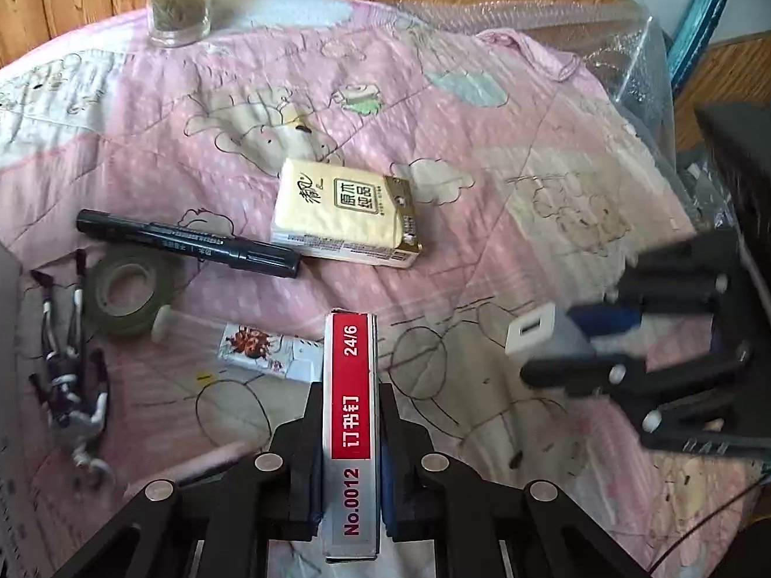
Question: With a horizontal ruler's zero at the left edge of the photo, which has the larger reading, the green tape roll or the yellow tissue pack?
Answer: the yellow tissue pack

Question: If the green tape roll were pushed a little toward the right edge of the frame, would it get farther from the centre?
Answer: no

